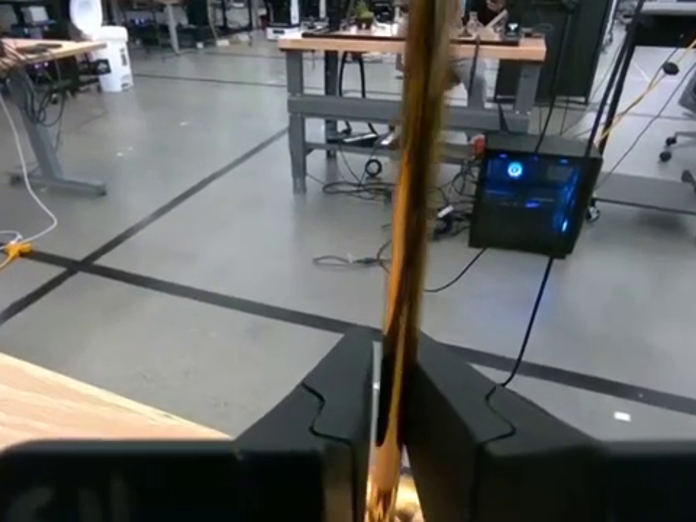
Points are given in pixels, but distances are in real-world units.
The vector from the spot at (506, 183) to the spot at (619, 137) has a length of 1.959 metres.
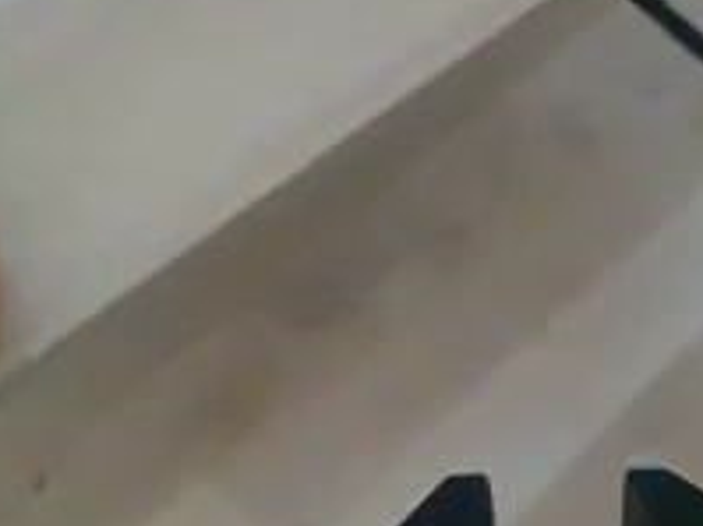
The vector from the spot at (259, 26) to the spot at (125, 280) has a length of 0.094 metres.
